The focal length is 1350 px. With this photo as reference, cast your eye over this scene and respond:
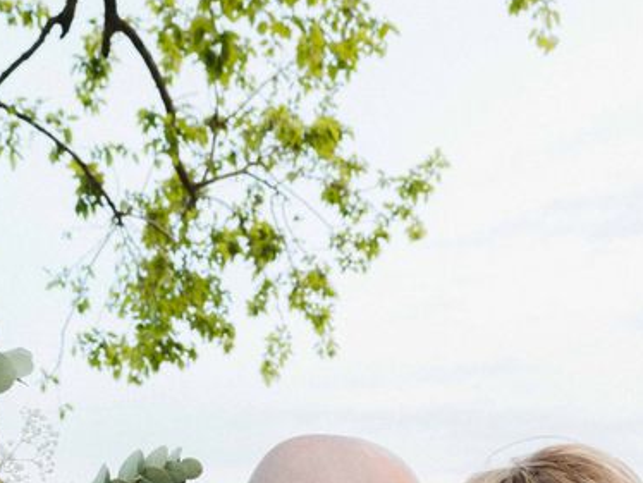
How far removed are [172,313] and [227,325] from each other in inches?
12.0

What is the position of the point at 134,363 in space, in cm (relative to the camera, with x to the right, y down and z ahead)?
(-98, 64, 720)

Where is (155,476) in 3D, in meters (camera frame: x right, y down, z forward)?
(-0.20, 0.29, 1.68)

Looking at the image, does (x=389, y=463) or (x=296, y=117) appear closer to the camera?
(x=389, y=463)

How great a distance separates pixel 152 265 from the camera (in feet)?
23.3

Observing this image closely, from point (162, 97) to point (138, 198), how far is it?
0.75 meters

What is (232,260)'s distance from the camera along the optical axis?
23.4 feet

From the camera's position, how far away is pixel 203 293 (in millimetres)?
7106

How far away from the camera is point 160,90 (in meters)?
6.71

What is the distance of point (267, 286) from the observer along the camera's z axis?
741 cm

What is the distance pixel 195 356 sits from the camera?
7.16 m

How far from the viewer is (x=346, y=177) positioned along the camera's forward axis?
7.34 m

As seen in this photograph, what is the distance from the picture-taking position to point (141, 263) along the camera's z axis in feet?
23.3

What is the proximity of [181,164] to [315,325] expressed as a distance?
4.11 ft

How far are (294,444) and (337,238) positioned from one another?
5.37 meters

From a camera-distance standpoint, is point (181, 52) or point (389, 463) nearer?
point (389, 463)

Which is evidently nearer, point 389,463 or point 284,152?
point 389,463

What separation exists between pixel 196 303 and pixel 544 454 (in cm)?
507

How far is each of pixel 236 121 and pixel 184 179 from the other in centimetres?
40

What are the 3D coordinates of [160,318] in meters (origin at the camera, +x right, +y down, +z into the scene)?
(-0.84, 0.40, 7.09)

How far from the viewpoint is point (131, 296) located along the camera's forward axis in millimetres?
7188
